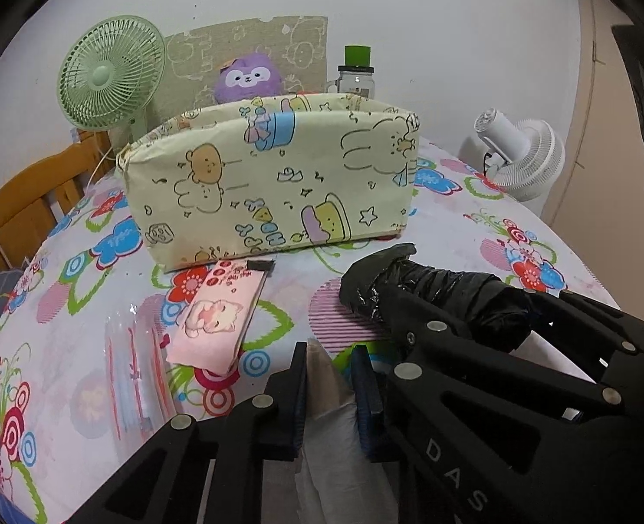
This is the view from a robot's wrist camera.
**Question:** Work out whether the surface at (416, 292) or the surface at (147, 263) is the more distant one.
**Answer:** the surface at (147, 263)

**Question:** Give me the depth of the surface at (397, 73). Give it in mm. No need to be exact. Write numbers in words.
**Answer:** five hundred forty-five millimetres

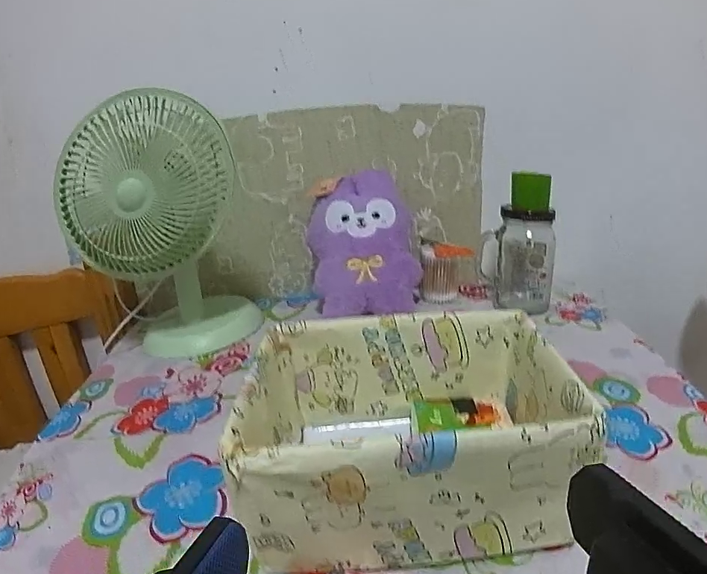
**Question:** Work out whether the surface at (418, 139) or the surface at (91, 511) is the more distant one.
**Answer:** the surface at (418, 139)

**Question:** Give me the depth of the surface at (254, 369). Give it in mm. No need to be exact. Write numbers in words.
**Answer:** two hundred seventy-seven millimetres

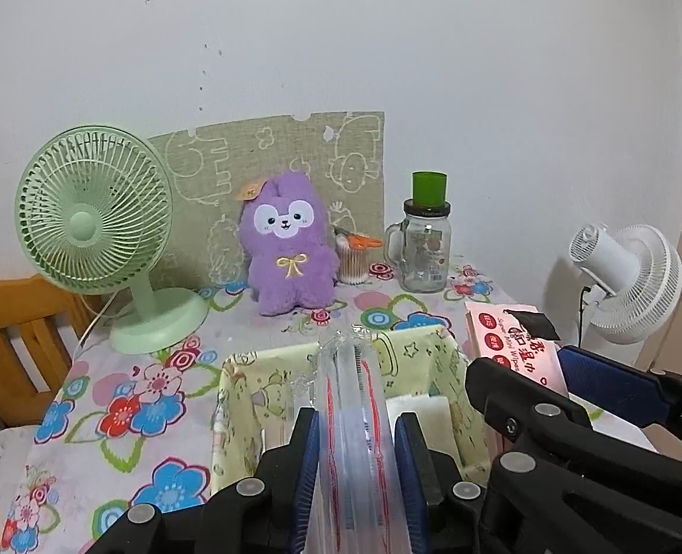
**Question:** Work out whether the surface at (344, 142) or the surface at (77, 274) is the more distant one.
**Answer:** the surface at (344, 142)

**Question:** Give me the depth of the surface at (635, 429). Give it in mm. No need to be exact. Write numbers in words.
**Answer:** two hundred seventy-four millimetres

